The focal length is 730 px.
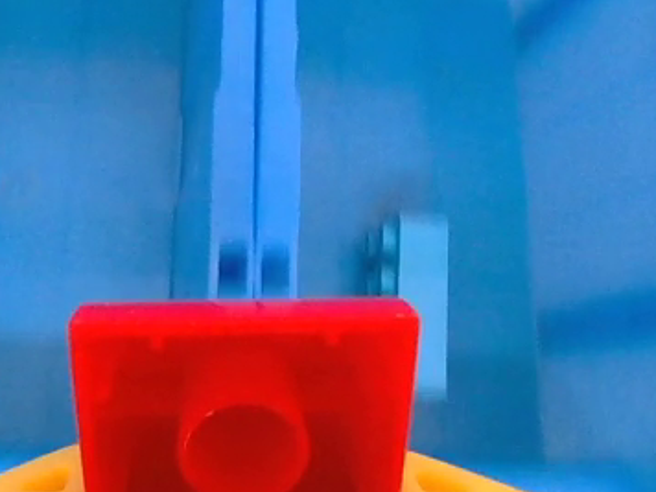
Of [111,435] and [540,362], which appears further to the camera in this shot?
[540,362]

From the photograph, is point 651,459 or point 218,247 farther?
point 651,459

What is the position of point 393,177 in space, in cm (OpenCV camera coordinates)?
(2.7, -2.9, 31.4)

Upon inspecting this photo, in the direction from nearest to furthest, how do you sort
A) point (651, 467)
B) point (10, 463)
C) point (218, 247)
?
point (218, 247) < point (10, 463) < point (651, 467)

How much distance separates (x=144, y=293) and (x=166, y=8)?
0.406ft

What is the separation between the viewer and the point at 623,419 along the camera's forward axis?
0.868 feet

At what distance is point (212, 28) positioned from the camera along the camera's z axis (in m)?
0.212

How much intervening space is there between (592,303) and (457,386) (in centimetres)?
6.0

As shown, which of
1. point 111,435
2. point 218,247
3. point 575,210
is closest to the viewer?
point 111,435

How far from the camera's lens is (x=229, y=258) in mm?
176

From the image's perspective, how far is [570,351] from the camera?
295 millimetres

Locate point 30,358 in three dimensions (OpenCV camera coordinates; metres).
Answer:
(-0.110, 0.042, 0.258)

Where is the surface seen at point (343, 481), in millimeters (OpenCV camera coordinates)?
(1, 20, 64)

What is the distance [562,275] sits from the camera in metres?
0.302

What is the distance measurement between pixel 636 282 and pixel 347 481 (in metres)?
0.223

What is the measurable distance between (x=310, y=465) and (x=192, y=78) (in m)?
0.215

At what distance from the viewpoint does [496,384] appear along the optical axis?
1.006 feet

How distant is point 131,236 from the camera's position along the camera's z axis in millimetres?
278

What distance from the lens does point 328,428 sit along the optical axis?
0.062 m

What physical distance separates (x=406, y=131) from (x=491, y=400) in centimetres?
11.7

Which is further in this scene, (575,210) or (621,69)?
(575,210)

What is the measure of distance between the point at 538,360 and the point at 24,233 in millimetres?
213

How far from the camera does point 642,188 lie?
262mm
